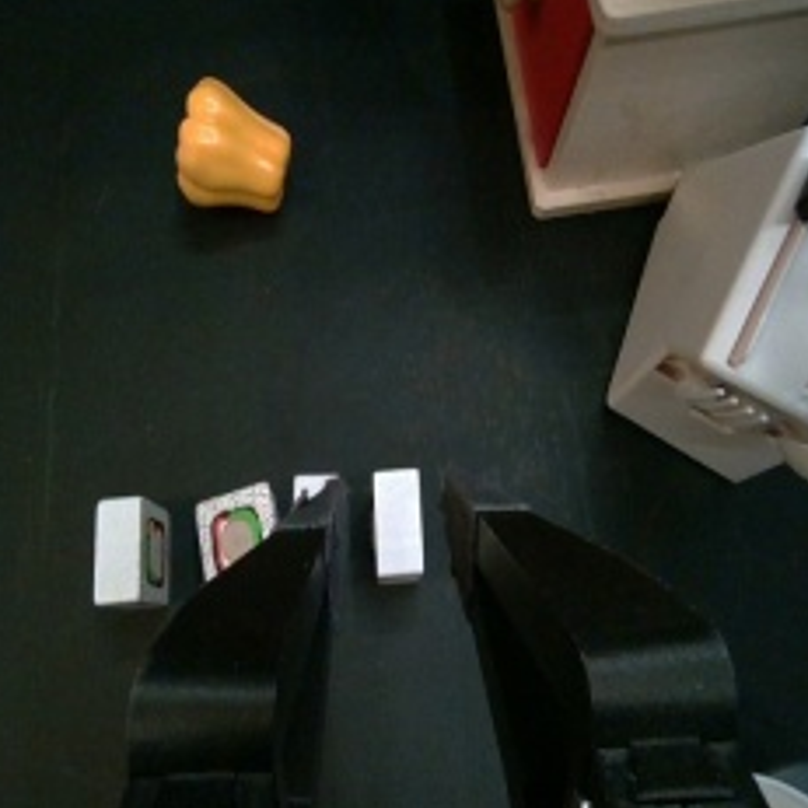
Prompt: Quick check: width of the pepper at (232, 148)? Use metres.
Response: 0.058 metres.

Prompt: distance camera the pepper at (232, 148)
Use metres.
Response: 0.297 metres.

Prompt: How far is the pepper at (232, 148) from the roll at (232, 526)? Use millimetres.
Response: 153 millimetres.

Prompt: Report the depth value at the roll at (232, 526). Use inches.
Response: 10.5 inches.

